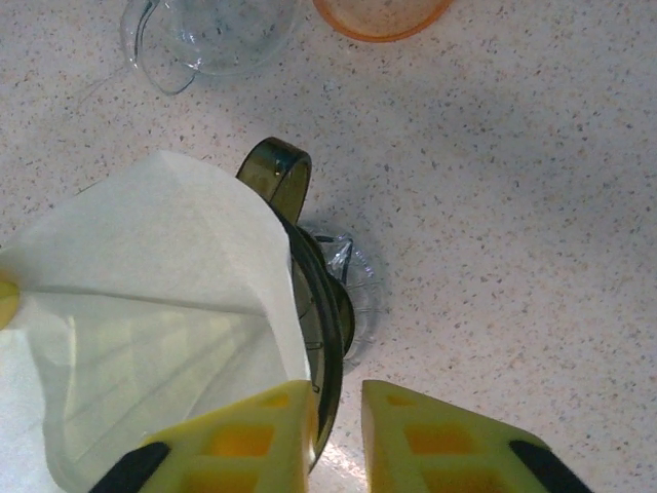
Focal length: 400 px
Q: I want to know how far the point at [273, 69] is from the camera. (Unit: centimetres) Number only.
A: 29.1
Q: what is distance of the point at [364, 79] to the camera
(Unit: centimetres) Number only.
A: 27.9
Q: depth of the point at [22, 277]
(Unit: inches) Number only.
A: 4.8
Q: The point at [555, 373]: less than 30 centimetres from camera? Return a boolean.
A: true
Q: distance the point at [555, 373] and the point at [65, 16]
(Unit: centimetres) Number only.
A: 45.3
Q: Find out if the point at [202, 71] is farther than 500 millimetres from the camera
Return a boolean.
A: false
